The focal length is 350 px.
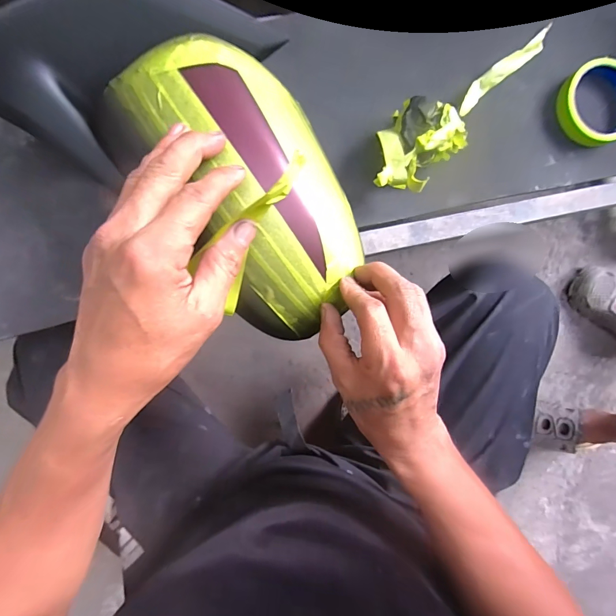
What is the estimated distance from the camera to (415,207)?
1.249 feet

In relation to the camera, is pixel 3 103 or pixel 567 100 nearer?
pixel 3 103

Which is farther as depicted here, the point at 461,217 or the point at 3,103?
the point at 461,217

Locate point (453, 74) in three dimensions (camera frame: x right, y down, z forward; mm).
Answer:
(159, -254, 384)

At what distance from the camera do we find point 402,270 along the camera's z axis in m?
0.721

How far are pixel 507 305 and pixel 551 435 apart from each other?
51.0cm

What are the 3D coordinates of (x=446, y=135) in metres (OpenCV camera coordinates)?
(0.132, -0.165, 0.337)

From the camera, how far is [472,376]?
40.1 cm

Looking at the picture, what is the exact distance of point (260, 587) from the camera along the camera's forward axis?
250mm

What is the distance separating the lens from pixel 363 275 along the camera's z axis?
279 mm

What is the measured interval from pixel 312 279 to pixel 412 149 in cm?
17.5

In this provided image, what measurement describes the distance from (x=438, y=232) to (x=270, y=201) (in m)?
0.250

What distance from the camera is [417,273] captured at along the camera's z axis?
0.728 metres

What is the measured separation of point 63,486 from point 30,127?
25.5 centimetres

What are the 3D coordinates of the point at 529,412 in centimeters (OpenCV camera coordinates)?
(25.8, 12.2, 41.1)

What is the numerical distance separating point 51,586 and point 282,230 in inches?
11.95

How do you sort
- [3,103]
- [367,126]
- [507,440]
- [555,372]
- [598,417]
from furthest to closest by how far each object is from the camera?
[555,372]
[598,417]
[507,440]
[367,126]
[3,103]

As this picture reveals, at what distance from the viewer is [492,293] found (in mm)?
402

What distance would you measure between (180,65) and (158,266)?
0.507 ft

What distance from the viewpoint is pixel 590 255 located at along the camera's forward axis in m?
0.773

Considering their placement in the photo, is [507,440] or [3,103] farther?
[507,440]

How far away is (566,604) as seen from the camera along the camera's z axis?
280 millimetres

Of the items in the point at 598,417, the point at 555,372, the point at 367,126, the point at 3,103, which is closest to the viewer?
the point at 3,103
